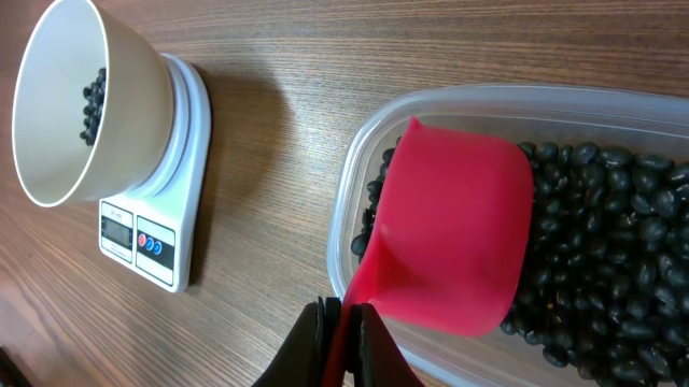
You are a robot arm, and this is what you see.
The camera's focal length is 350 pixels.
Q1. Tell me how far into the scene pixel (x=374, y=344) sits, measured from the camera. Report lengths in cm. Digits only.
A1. 7.0

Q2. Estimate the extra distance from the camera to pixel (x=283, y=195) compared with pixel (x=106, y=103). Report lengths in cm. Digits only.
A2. 5.2

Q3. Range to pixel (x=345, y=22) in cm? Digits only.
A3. 26.0

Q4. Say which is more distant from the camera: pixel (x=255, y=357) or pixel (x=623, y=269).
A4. pixel (x=255, y=357)

